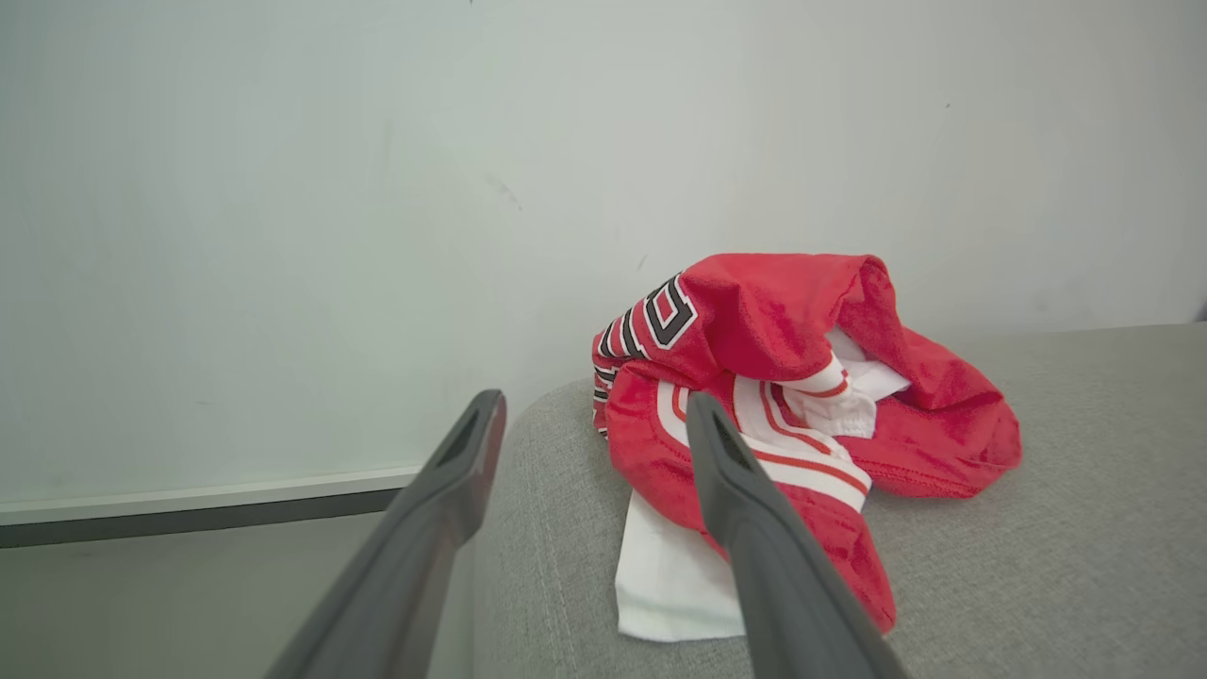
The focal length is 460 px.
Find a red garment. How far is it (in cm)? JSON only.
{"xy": [722, 336], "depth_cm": 21.9}
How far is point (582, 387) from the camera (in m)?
0.338
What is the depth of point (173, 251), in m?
0.431
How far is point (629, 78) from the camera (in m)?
0.448
